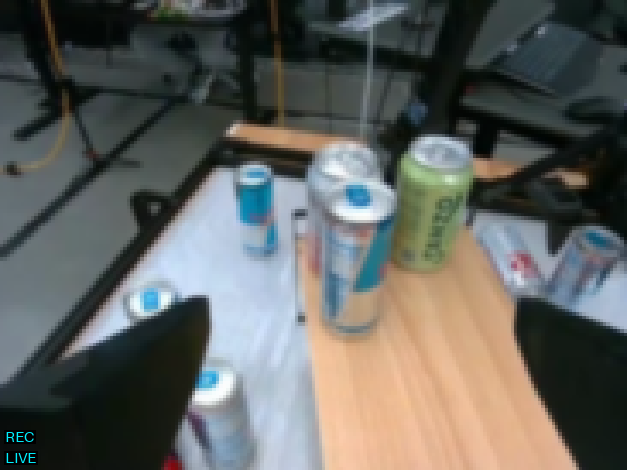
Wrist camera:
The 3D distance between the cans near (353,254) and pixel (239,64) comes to 87 inches.
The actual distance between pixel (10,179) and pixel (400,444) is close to 102 inches.
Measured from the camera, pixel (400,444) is 12 inches away.
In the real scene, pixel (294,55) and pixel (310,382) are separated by 120 inches, point to point.
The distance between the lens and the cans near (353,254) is 12 inches.
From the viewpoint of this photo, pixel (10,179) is 88 inches away.
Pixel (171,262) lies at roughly 25 inches from the camera.
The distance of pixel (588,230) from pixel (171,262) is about 22 inches.
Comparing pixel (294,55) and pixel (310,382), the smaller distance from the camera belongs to pixel (310,382).
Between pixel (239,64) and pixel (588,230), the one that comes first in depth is pixel (588,230).
